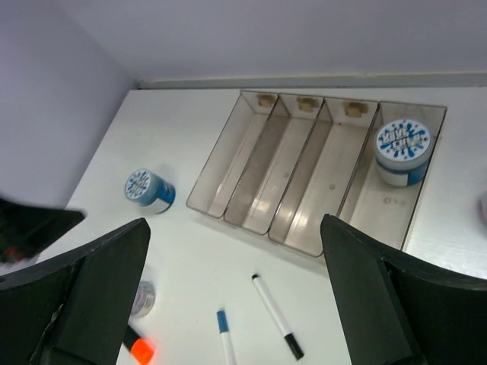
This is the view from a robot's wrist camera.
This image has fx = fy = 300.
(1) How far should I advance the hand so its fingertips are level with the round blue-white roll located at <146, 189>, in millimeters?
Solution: roughly 249 millimeters
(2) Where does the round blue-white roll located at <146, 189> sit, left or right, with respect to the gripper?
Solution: left
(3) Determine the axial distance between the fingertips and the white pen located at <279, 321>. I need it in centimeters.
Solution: roughly 3.5 centimeters
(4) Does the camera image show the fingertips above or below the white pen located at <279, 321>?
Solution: above
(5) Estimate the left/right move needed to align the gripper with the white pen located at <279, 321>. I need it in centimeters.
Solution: right: 5.2 centimeters
